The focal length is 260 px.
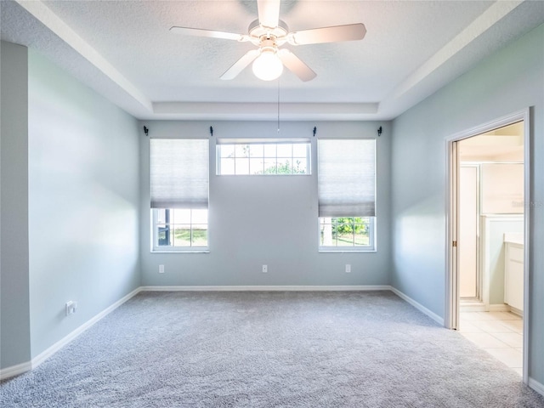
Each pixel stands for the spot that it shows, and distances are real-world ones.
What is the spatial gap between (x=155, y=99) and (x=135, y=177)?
1139mm

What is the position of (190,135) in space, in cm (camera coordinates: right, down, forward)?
(-123, -104, 392)

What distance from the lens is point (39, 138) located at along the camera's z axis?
2.18m

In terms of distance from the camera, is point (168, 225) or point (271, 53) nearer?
point (271, 53)

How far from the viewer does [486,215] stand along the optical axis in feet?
10.6

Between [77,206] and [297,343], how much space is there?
2.59m

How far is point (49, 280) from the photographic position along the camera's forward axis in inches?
89.7

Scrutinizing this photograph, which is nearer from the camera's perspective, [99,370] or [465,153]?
[99,370]

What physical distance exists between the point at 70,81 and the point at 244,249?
2.83 m

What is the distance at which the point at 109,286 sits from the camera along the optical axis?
125 inches

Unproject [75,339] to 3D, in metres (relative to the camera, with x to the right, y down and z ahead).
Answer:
(-1.93, 1.33, 2.53)

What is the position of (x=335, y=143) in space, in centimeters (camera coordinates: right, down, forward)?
(98, -94, 398)

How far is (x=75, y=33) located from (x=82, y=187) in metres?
1.41

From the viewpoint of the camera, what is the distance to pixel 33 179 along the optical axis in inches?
83.2

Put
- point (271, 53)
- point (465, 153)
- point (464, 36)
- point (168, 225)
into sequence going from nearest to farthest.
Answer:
point (271, 53)
point (464, 36)
point (465, 153)
point (168, 225)

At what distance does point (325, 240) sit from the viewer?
4.06 m

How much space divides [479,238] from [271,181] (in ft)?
9.34

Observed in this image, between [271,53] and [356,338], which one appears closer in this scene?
[271,53]

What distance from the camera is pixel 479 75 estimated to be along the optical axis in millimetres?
2314

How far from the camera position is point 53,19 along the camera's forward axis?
188cm

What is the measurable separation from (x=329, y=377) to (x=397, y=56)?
9.40 feet

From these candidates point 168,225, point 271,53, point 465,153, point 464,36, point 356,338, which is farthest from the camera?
point 168,225

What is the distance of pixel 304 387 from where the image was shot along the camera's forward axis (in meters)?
1.88
